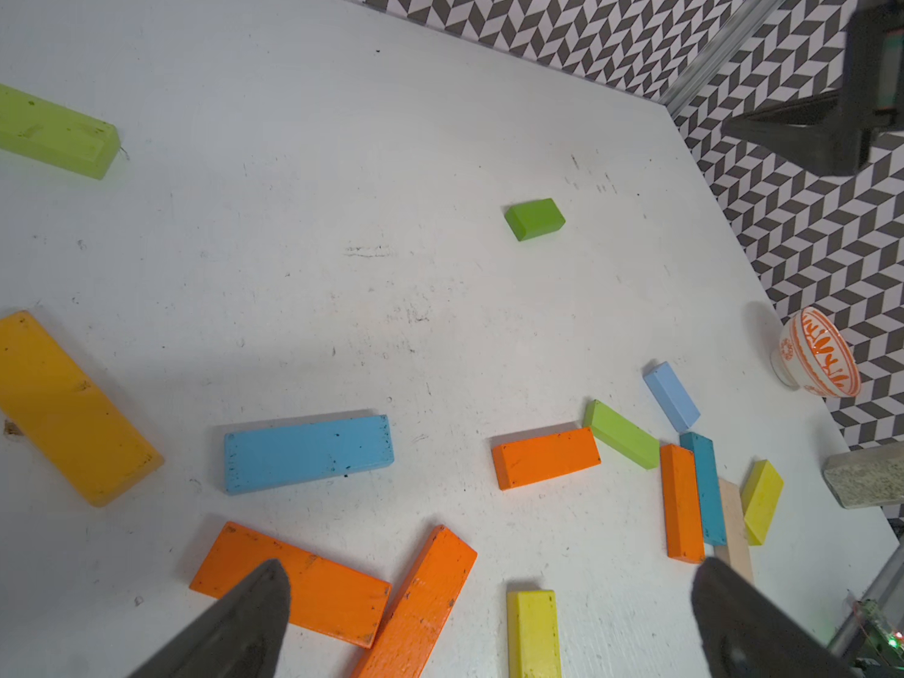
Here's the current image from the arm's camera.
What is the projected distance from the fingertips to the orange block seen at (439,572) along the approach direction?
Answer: 92mm
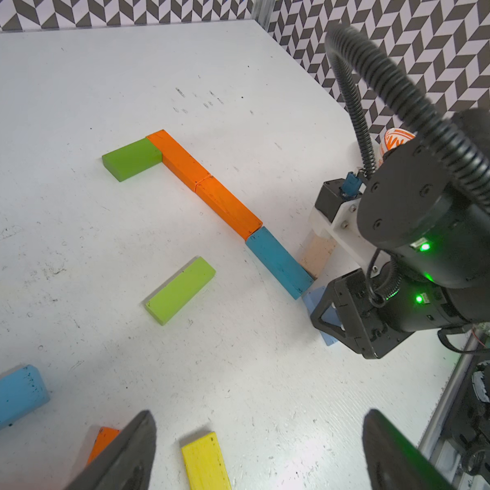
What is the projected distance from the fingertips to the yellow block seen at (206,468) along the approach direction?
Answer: 60mm
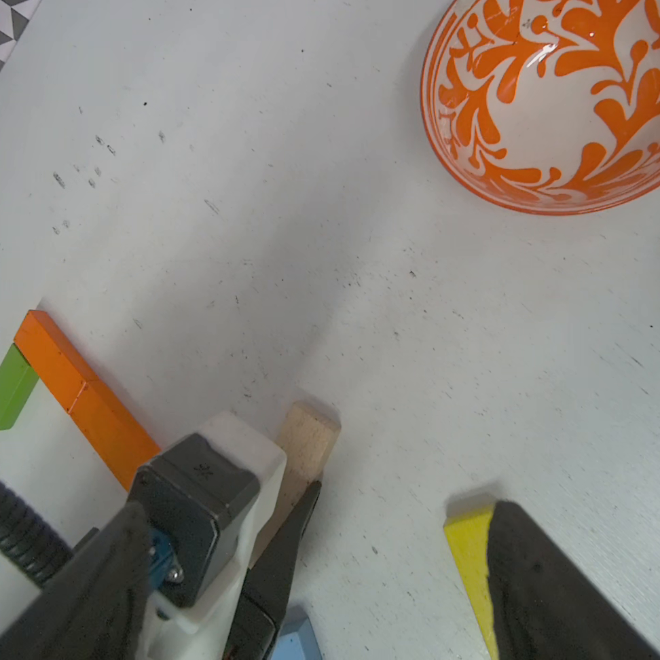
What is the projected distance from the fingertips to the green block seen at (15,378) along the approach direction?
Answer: 217mm
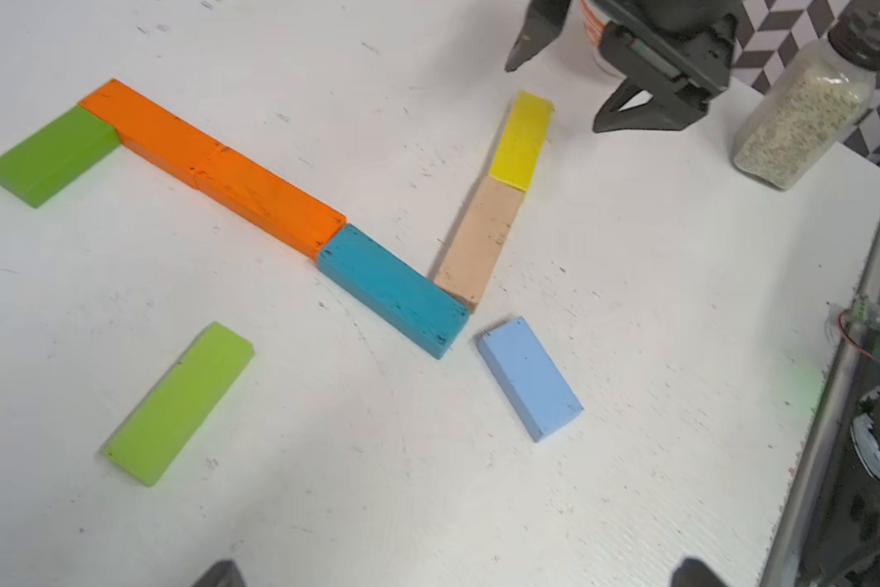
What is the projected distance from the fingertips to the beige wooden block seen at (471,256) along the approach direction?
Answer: 239mm
